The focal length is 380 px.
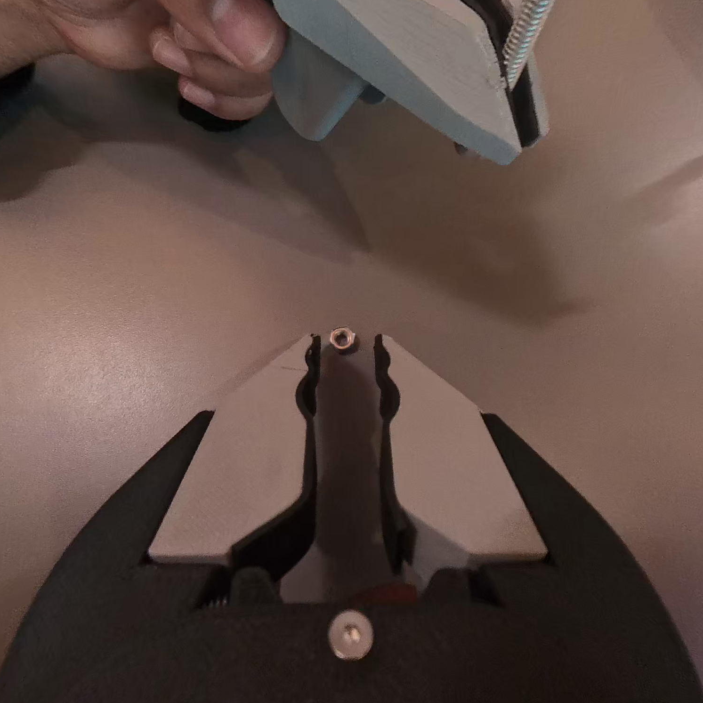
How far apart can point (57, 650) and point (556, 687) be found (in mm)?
64

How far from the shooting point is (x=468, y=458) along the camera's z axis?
8.0 cm

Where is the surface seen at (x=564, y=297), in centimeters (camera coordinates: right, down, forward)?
(9.7, -2.4, 17.5)

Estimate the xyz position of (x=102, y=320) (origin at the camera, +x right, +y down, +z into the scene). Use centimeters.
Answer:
(-10.5, -1.2, 16.1)

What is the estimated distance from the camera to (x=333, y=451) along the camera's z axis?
0.150m

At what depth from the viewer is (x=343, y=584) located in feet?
0.444

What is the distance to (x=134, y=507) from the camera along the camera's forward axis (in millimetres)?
69

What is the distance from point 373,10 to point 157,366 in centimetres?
13.6

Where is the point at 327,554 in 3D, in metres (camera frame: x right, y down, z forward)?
(-0.009, 0.077, 0.138)

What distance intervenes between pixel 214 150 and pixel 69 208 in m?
0.071

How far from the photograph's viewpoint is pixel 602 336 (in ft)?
0.560

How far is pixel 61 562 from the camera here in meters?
0.060

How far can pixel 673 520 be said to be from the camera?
14.8 centimetres

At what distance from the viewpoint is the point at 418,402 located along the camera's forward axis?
9.8 cm

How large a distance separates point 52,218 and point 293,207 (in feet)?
0.351

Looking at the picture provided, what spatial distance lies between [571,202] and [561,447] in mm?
119

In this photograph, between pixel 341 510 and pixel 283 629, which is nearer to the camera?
pixel 283 629

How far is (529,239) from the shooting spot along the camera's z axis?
0.183 meters

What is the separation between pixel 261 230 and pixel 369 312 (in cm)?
6.3

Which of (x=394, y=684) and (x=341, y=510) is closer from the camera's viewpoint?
(x=394, y=684)

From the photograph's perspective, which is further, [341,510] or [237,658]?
[341,510]
